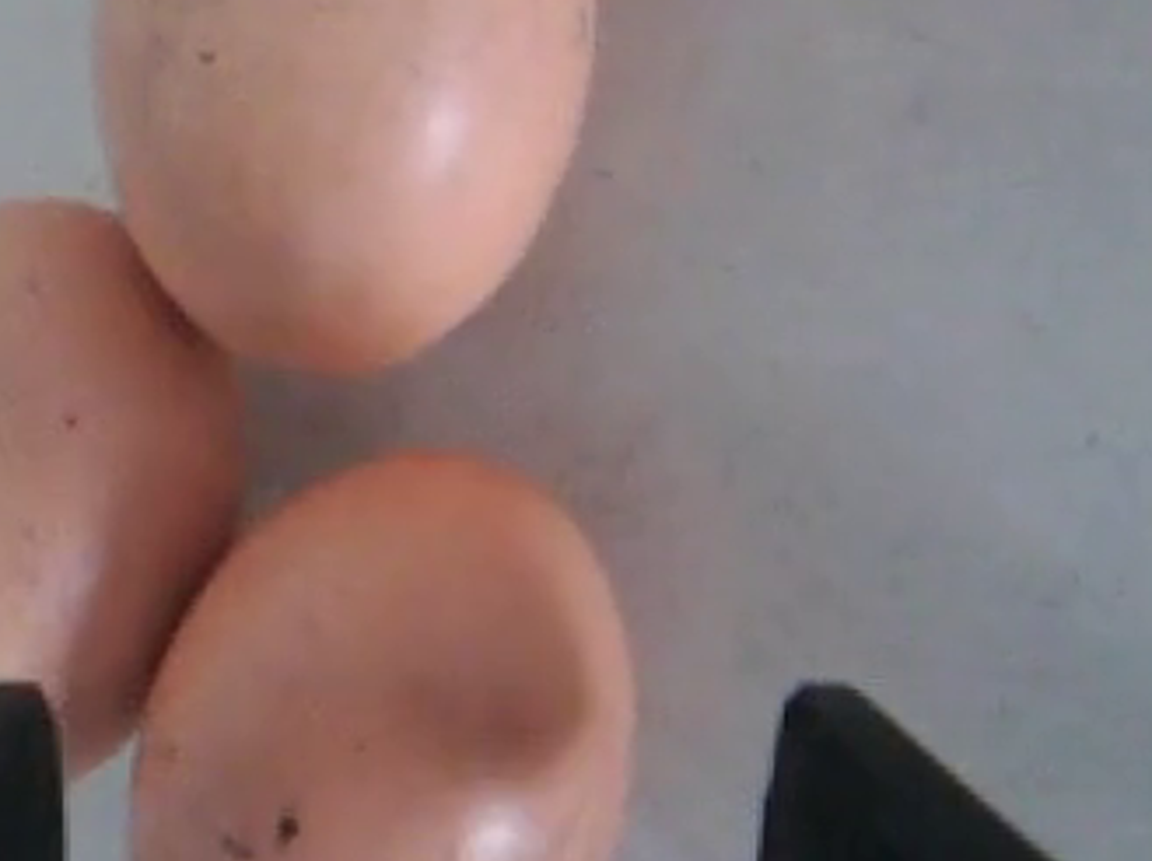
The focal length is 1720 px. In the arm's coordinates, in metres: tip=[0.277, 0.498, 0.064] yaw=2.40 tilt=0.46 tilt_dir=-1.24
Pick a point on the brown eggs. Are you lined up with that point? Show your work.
Brown eggs: at (379, 768)
Spot straight below the gripper: (479, 748)
Offset right in the picture ≈ -0.008 m
Offset up in the picture ≈ -0.002 m
Picture right, in the arm's axes = (cos(yaw), sin(yaw)) = (cos(2.40), sin(2.40)) = (-0.737, 0.675)
Picture up, in the arm's axes = (-sin(yaw), cos(yaw)) = (-0.675, -0.737)
Move = offset right · picture right + offset up · picture up = -0.008 · (-0.737, 0.675) + (-0.002) · (-0.675, -0.737) = (0.007, -0.004) m
Goal = tip + move = (0.277, 0.498) + (0.007, -0.004) = (0.284, 0.494) m
Length of the move = √(0.007² + (-0.004)²) = 0.008 m
Lined up (within 0.02 m)? 0.008 < 0.02, so yes
